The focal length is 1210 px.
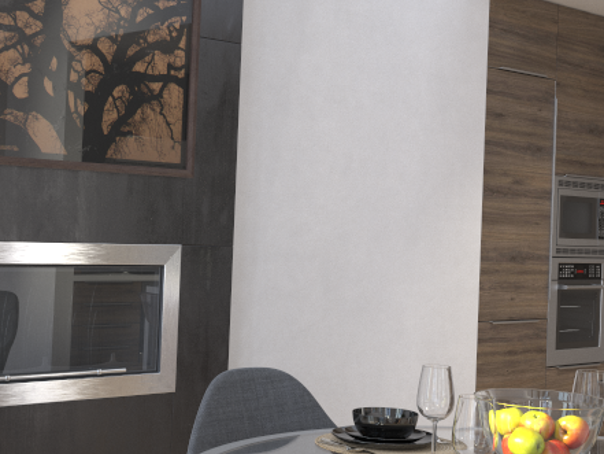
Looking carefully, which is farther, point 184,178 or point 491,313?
point 491,313

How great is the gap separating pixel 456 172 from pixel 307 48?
1136mm

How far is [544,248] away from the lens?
636cm

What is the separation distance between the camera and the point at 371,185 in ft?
17.7

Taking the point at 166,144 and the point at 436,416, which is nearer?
the point at 436,416

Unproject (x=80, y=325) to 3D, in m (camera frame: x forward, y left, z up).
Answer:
(3.96, 0.72, -0.32)

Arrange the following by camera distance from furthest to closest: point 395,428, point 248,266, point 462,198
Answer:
1. point 462,198
2. point 248,266
3. point 395,428

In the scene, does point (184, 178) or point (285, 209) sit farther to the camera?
point (285, 209)

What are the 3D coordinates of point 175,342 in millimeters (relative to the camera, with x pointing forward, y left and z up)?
(4225, 439, -399)

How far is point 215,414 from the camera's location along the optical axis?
3.22 meters

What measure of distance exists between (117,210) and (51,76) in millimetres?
507

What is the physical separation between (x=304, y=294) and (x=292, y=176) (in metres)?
0.50

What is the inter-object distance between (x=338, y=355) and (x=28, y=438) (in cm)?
179

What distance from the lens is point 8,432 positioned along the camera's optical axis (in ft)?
12.4

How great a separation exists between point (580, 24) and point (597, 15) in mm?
186

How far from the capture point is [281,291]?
502 centimetres

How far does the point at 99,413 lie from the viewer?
401 centimetres

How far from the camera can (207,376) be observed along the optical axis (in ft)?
14.2

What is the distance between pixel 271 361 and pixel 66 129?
1.56 metres

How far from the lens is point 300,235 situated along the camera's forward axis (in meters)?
5.09

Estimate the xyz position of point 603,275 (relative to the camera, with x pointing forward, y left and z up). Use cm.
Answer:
(676, -166, -26)

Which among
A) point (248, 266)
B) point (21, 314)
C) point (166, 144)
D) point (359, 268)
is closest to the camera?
point (21, 314)

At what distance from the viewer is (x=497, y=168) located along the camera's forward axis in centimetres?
605
